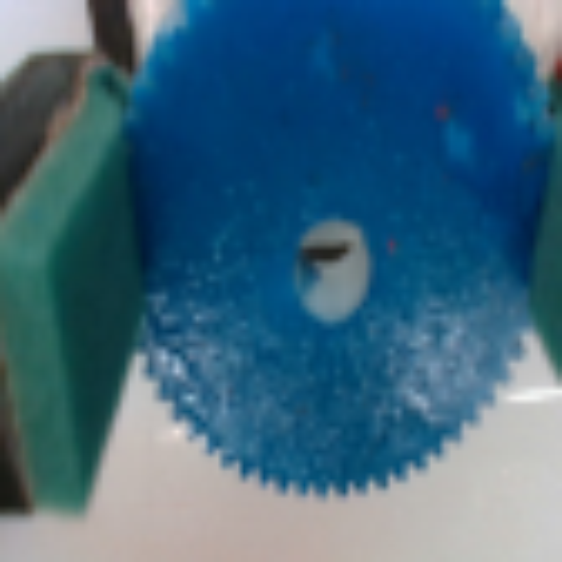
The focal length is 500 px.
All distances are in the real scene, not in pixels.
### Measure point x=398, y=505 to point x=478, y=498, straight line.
They're about 6.6 cm apart.

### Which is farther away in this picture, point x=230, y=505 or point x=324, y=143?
Point x=230, y=505 is further away.

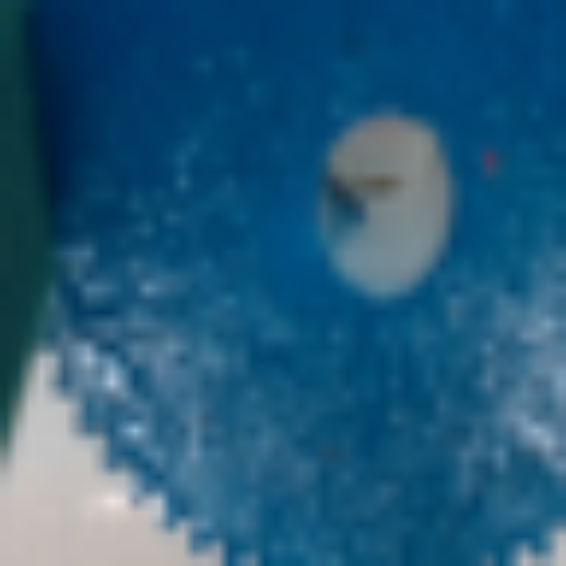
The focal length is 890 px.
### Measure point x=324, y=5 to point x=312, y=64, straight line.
They're about 0.7 cm apart.

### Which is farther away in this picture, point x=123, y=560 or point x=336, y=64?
Point x=123, y=560 is further away.

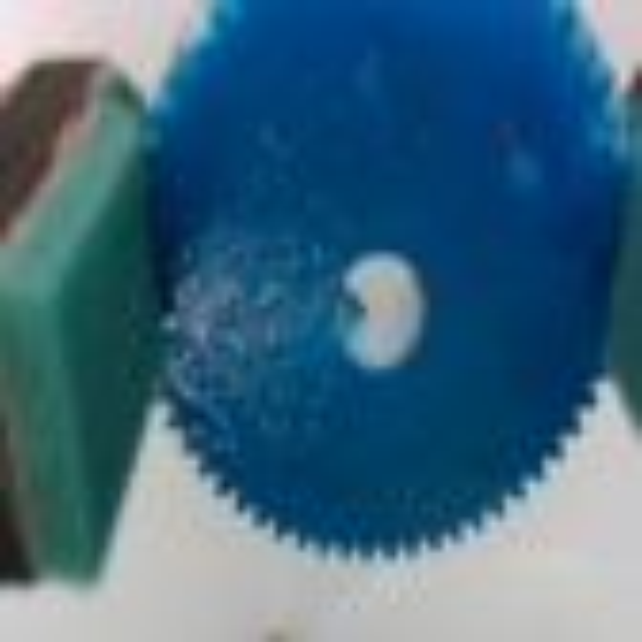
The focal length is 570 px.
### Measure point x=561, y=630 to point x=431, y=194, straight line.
They're about 33.4 cm apart.

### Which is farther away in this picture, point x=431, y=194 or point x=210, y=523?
Point x=210, y=523 is further away.

